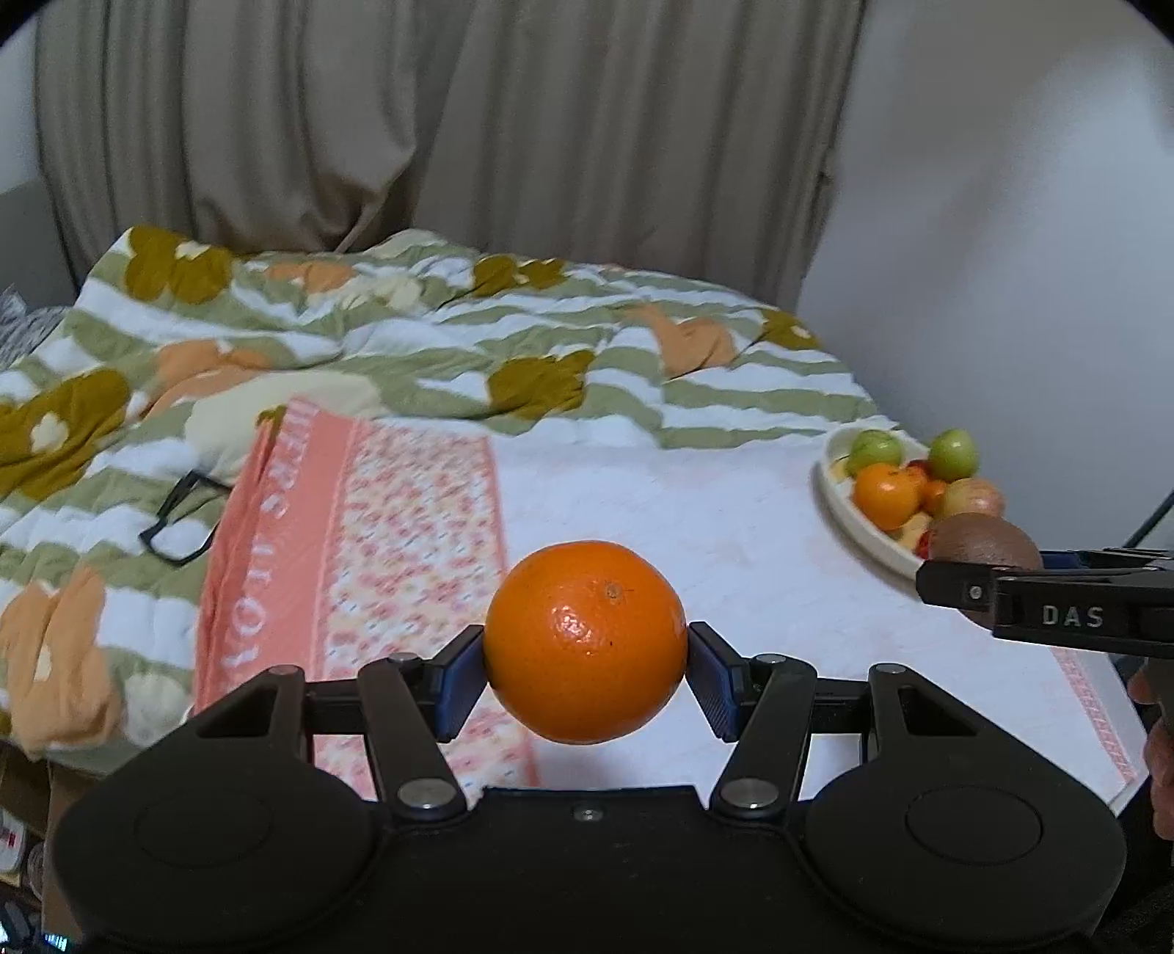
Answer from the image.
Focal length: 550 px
The orange located at (585, 627) lies at roughly 4.9 inches from the camera.
The width of the orange located at (585, 627) is 2.0 inches.
